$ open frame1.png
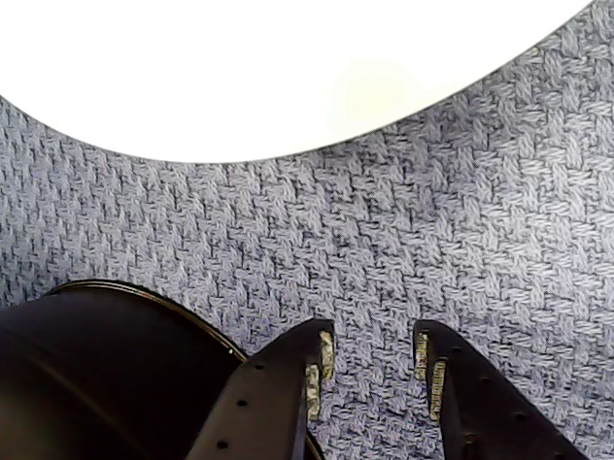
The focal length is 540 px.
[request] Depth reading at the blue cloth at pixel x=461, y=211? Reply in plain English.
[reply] The blue cloth at pixel x=461, y=211 appears at a camera distance of 11 cm.
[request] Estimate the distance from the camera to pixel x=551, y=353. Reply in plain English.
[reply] From where the picture was taken, pixel x=551, y=353 is about 11 cm away.
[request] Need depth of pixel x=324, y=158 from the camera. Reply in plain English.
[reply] Pixel x=324, y=158 appears at a camera distance of 12 cm.
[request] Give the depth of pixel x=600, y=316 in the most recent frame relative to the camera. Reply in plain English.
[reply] Pixel x=600, y=316 in the most recent frame sits 10 cm from the camera.
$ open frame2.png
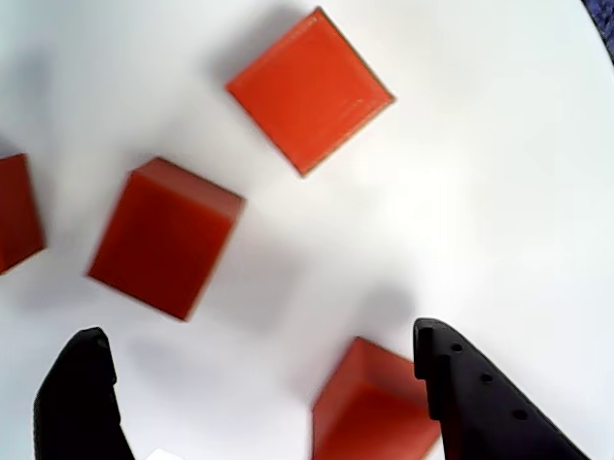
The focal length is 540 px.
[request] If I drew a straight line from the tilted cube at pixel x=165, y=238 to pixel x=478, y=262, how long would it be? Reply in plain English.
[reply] Pixel x=478, y=262 lies at a distance from the tilted cube at pixel x=165, y=238 of about 7 cm.
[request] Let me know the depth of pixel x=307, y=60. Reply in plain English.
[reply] Pixel x=307, y=60 lies at roughly 9 cm from the camera.
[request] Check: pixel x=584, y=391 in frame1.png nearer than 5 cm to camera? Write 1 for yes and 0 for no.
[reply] 0
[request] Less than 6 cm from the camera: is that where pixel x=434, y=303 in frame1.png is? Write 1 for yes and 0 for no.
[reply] 0
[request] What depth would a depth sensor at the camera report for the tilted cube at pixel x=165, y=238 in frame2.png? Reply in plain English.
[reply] The scene depth at the tilted cube at pixel x=165, y=238 in frame2.png is 9 cm.
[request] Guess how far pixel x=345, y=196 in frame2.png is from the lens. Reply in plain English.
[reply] The depth of pixel x=345, y=196 in frame2.png is 11 cm.
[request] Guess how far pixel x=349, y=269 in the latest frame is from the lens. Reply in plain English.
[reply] The depth of pixel x=349, y=269 in the latest frame is 11 cm.
